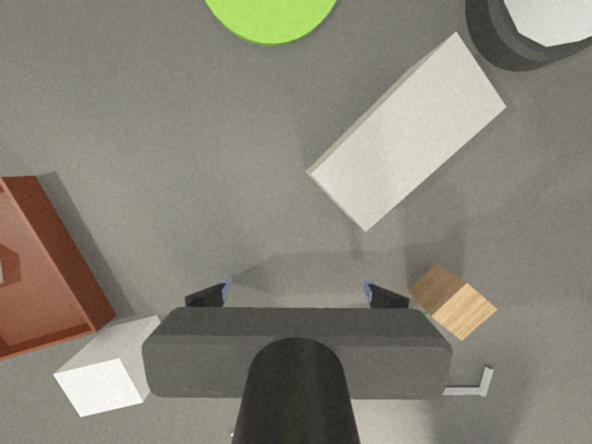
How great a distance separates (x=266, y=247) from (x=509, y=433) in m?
0.326

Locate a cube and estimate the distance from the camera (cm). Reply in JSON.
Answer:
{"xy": [451, 302], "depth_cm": 16.4}

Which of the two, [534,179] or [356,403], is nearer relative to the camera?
[534,179]

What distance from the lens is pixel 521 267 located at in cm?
19.6

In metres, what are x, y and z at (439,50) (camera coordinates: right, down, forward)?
(0.071, -0.085, 0.114)

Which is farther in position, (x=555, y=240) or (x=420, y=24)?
(x=555, y=240)

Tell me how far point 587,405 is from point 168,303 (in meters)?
0.427

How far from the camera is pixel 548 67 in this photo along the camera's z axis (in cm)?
15.9

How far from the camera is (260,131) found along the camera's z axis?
165mm

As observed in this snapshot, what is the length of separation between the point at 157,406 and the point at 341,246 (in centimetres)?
23.5

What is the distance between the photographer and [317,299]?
199 millimetres

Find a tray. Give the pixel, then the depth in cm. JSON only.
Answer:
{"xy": [33, 279], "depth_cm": 18.4}

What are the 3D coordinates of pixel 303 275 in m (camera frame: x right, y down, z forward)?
(0.007, 0.045, 0.193)

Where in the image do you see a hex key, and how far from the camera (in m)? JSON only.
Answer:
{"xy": [473, 388], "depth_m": 0.222}

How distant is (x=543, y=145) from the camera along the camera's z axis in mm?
172

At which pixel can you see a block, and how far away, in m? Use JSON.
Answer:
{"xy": [408, 133], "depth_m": 0.123}

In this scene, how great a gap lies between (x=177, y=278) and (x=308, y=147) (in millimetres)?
149

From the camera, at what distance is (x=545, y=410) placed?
0.237m

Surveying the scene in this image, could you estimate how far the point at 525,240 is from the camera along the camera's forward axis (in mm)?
191

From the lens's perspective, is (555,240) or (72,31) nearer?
(72,31)

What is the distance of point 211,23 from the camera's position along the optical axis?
0.486ft
